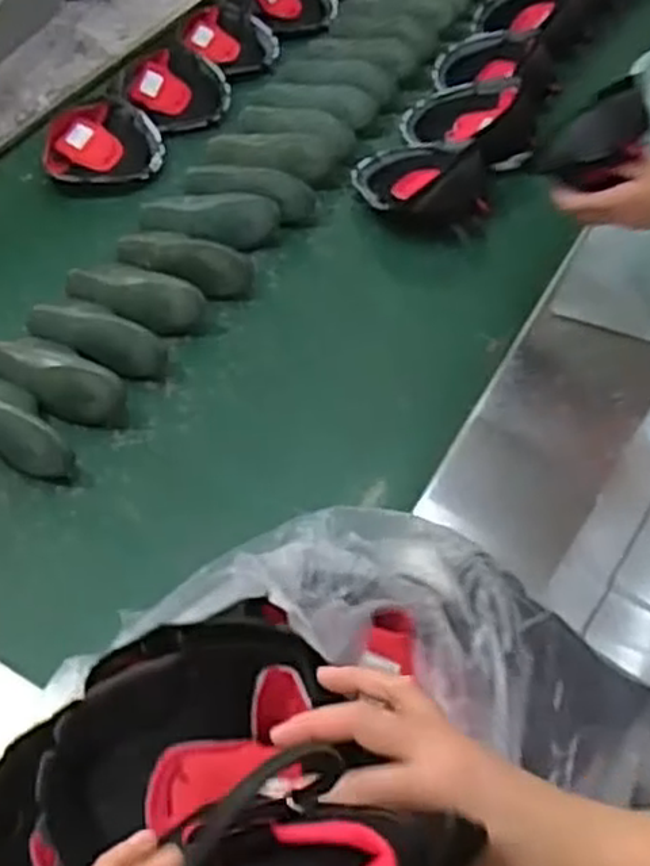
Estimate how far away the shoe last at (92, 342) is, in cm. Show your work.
Edges: (33, 305), (167, 368)
Physical size ≈ 16.6 cm
Size in pixels = √((167 − 33)² + (368 − 305)²) = 148 px
Focal length ≈ 890 px
Distance = focal length × physical size ÷ size in pixels = 890 × 16.6 ÷ 148 = 99.8 cm
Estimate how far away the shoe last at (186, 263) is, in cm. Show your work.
Edges: (120, 238), (252, 291)
Physical size ≈ 17.3 cm
Size in pixels = √((252 − 120)² + (291 − 238)²) = 142 px
Distance = focal length × physical size ÷ size in pixels = 890 × 17.3 ÷ 142 = 108.4 cm
